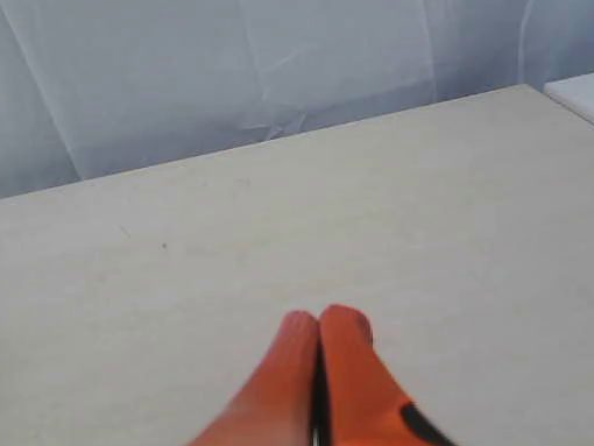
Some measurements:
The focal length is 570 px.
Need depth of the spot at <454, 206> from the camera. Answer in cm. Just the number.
50
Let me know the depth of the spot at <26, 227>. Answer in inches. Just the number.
24
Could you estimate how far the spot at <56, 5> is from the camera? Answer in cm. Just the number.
64
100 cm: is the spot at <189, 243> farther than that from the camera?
No
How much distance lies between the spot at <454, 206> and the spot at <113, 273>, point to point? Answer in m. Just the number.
0.30
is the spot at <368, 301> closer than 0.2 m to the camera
No
